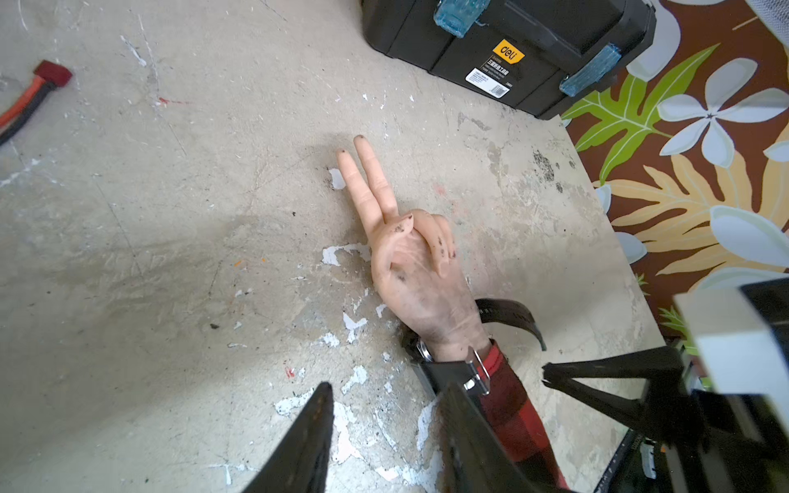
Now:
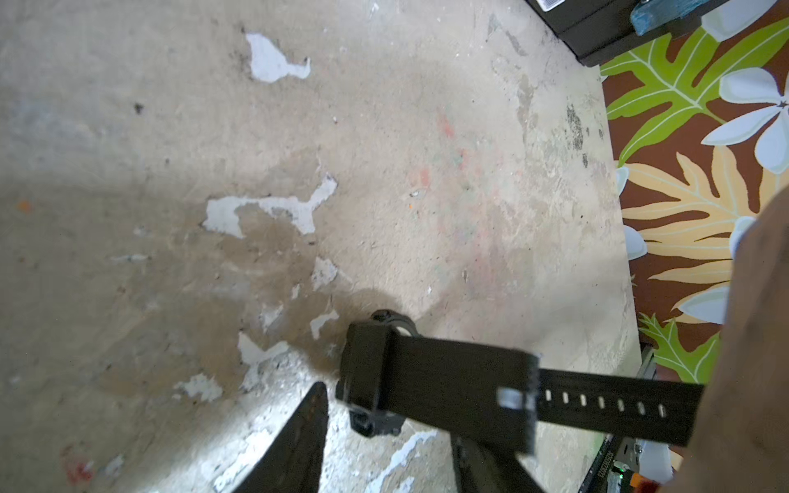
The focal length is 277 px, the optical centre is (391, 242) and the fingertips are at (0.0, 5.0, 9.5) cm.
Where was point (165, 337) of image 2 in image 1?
[313, 314]
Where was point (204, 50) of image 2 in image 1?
[313, 182]
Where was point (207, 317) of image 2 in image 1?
[329, 305]
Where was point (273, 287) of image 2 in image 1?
[355, 290]
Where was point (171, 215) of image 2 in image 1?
[310, 258]
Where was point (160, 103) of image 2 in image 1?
[300, 209]
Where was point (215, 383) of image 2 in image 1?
[336, 337]
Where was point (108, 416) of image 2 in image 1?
[297, 349]
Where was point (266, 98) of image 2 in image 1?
[340, 197]
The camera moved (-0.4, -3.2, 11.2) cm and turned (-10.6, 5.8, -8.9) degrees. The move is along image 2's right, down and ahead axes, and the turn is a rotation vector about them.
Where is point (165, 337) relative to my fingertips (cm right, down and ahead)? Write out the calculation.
Same point in image 1: (313, 314)
Lens distortion: small
Without the rotation = (313, 314) rotated by (10.6, -5.8, 8.9) degrees = (278, 248)
Parallax in x = 278 - 165 = 113 px
Pixels from centre = 278 - 391 = -113 px
Depth = (focal length * move right - pixels from centre * move ahead) / parallax = (277 * (-0.4) - (-113) * 11.2) / 113 = (-110.8 - (-1265.6)) / 113 = 1154.8 / 113 = 10.2 cm
Right of the camera: about -8.3 cm
Down from the camera: about 3.3 cm
Offset = (right, down, depth) - fingertips = (-8.3, 3.3, 10.2) - (0.0, 5.0, 9.5) = (-8.3, -1.7, 0.7) cm
Would closing now pinch that exact spot? no
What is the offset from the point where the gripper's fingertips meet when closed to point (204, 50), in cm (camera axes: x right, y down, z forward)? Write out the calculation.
Same point in image 1: (313, 182)
Lens distortion: small
Without the rotation = (313, 182) rotated by (10.6, -5.8, 8.9) degrees = (291, 107)
Parallax in x = 291 - 204 = 87 px
Pixels from centre = 291 - 391 = -100 px
Depth = (focal length * move right - pixels from centre * move ahead) / parallax = (277 * (-0.4) - (-100) * 11.2) / 87 = (-110.8 - (-1120)) / 87 = 1009.2 / 87 = 11.6 cm
Right of the camera: about -7.9 cm
Down from the camera: about -7.5 cm
Offset = (right, down, depth) - fingertips = (-7.9, -7.5, 11.6) - (0.0, 5.0, 9.5) = (-7.9, -12.5, 2.1) cm
Would closing now pinch that exact spot? no
